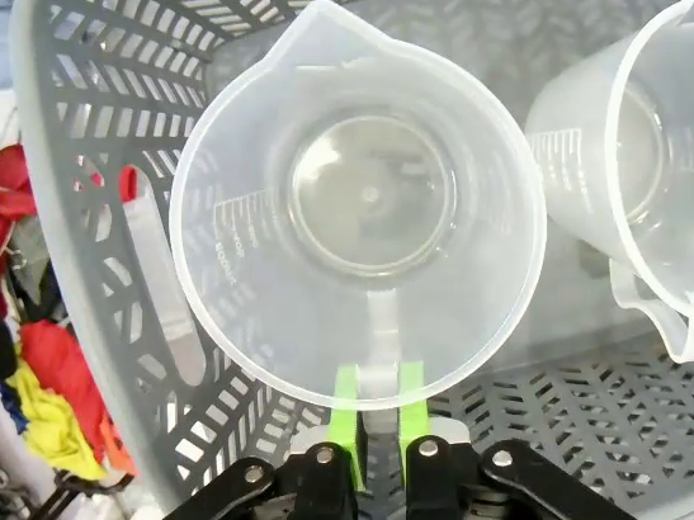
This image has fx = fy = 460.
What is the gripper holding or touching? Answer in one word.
Jug
Please estimate how far the grey basket @ x=98, y=124 lies from point x=33, y=410.
About 133.0 cm.
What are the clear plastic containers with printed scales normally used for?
They are normally used for measuring and pouring liquids.
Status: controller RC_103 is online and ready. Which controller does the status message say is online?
The status message says controller RC_103 is online.
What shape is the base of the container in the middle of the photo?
The base is round.
What distance is the grey basket @ x=98, y=124 from the camera at?
About 13.6 cm.
